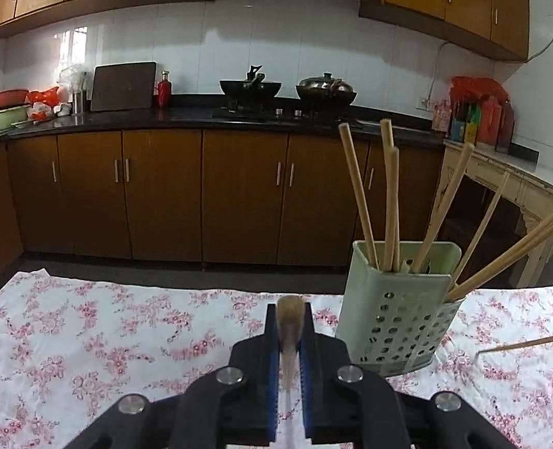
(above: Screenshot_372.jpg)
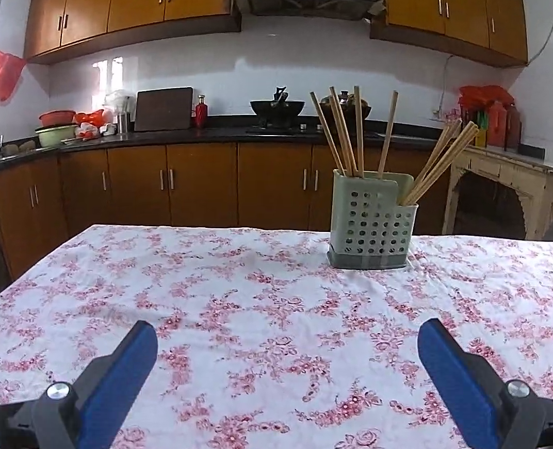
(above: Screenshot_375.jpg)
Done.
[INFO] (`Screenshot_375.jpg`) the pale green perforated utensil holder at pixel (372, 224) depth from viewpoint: 460 mm
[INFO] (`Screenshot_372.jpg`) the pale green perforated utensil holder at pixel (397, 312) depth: 277 mm
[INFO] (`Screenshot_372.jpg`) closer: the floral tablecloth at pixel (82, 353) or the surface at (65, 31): The floral tablecloth at pixel (82, 353)
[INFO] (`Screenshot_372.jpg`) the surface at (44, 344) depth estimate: 293 mm
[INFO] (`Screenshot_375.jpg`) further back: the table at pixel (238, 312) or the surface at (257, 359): The table at pixel (238, 312)
